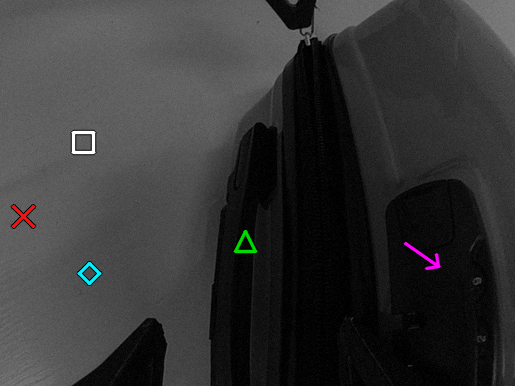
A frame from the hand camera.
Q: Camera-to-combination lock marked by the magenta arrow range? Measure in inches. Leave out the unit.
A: 3.1
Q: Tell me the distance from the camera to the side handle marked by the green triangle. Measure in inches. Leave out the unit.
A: 5.2
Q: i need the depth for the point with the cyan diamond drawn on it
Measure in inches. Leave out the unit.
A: 6.3
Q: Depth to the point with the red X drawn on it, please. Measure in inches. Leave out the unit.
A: 5.7
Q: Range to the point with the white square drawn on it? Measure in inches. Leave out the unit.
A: 7.4
